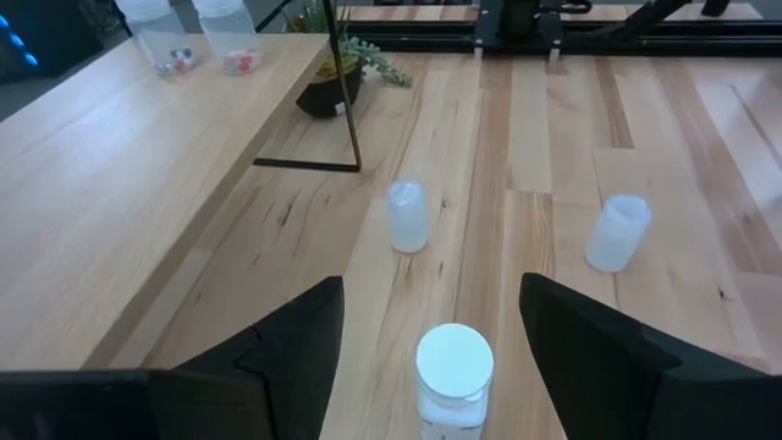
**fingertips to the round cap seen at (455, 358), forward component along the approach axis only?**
roughly 6.9 cm

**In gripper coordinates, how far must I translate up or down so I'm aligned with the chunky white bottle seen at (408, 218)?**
down: 5.0 cm

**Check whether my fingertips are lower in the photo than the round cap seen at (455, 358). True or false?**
false

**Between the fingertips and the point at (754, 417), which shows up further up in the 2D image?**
the fingertips

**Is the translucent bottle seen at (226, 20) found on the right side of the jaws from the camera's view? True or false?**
false

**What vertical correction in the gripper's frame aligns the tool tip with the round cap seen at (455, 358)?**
down: 7.7 cm

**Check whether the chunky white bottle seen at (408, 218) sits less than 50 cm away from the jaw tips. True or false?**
true

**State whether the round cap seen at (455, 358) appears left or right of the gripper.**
right

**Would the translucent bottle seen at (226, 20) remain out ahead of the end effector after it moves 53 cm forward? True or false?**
false

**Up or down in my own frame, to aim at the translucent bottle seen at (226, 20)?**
up

